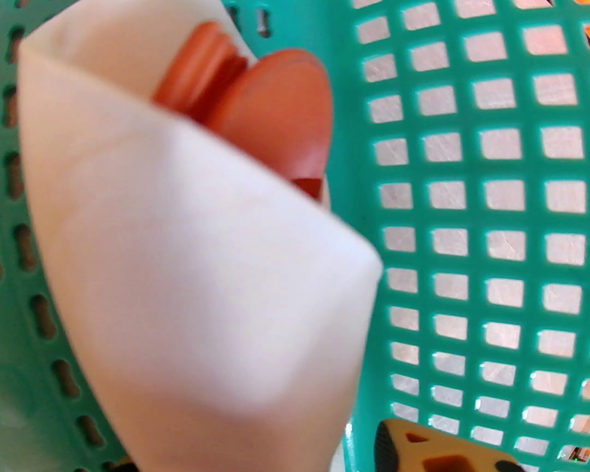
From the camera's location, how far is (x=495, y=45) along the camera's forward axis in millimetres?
147

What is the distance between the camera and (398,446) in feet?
0.215

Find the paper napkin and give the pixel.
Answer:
(191, 283)

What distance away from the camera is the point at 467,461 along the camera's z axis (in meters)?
0.057

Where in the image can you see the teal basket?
[502,228]

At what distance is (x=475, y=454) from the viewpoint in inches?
2.31
